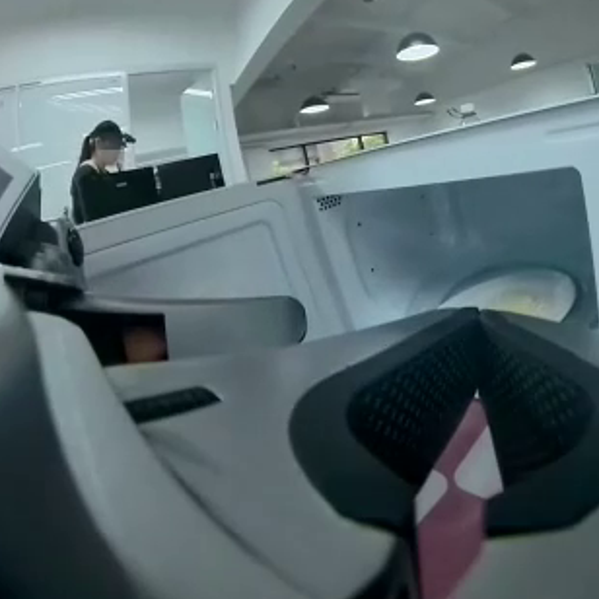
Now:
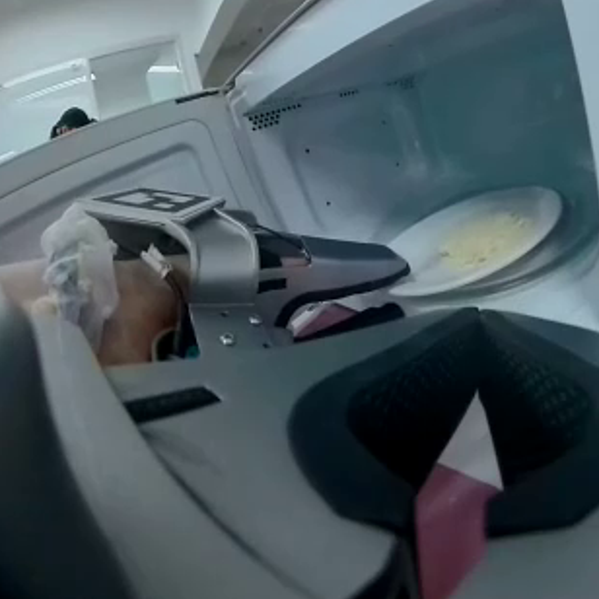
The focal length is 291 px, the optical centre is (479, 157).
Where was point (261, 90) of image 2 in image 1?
[334, 188]
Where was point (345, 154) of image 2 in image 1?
[389, 227]
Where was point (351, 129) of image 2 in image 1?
[396, 204]
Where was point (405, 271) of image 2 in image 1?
hidden
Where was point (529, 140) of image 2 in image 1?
[550, 222]
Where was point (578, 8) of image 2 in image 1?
[594, 204]
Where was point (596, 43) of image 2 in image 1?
out of view
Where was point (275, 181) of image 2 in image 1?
[334, 253]
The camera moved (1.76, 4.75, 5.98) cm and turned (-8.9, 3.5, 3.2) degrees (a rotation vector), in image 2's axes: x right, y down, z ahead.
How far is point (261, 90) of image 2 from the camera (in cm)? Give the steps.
Match in image 1: (334, 188)
Lens distortion: too large to triangulate
Estimated depth ≈ 19.1 cm
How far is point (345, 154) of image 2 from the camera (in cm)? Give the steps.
Match in image 1: (389, 227)
Lens distortion: too large to triangulate
Estimated depth ≈ 33.9 cm
